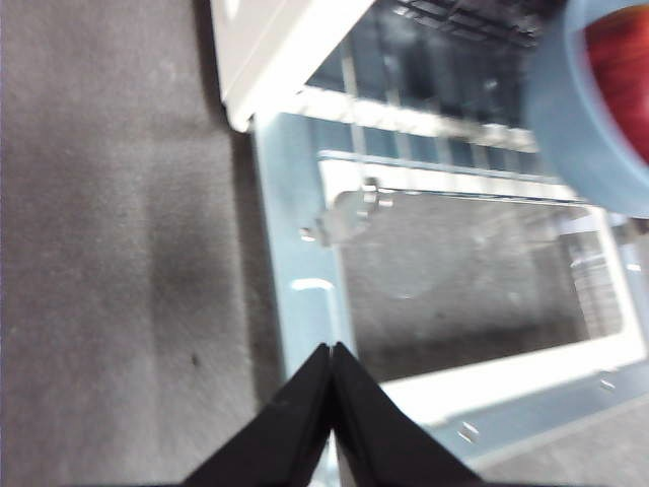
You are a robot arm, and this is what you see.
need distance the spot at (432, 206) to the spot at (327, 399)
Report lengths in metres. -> 0.220 metres
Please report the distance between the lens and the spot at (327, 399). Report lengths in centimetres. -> 10.3 centimetres
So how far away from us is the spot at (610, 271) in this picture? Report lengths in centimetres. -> 33.7 centimetres
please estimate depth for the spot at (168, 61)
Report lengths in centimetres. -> 23.3 centimetres
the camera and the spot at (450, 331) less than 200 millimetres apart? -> No
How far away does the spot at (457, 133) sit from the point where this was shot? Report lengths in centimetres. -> 27.9 centimetres
